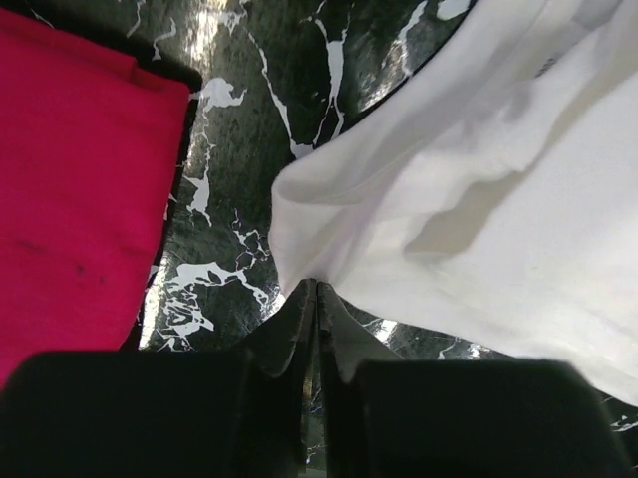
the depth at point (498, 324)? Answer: 178 mm.
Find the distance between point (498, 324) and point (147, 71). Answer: 174 mm.
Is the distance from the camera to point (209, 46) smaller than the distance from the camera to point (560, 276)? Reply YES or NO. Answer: YES.
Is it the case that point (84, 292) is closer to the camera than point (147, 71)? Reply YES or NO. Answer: NO.
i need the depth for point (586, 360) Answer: 196 mm.
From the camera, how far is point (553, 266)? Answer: 156 mm.
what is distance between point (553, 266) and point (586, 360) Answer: 77 mm.
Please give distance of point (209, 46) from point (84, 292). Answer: 102 mm.
